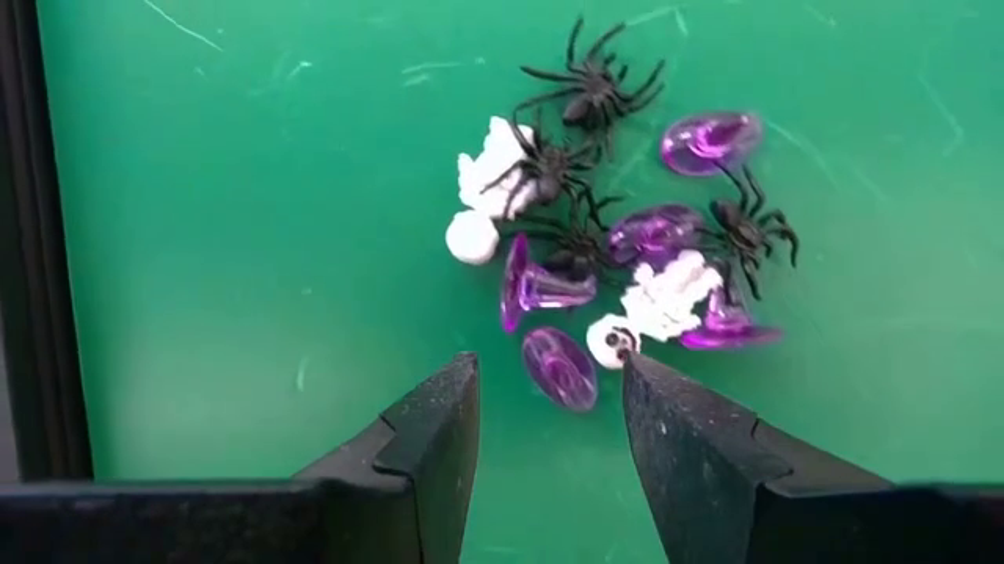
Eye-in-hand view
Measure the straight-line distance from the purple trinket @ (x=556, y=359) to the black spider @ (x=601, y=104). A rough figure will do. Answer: I'd say 6 centimetres.
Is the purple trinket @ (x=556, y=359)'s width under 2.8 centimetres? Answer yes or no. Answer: yes
